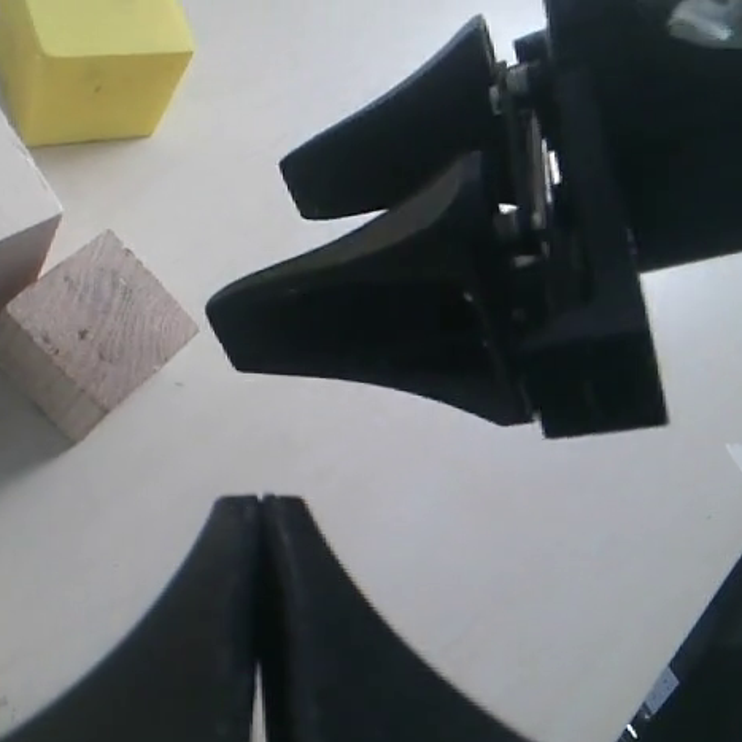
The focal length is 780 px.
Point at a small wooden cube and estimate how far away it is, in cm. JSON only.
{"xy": [97, 324], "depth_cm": 26.5}
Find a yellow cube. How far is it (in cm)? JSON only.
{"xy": [91, 70], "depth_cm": 29.5}
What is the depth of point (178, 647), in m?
0.076
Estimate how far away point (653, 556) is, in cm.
39.9
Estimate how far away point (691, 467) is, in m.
0.431
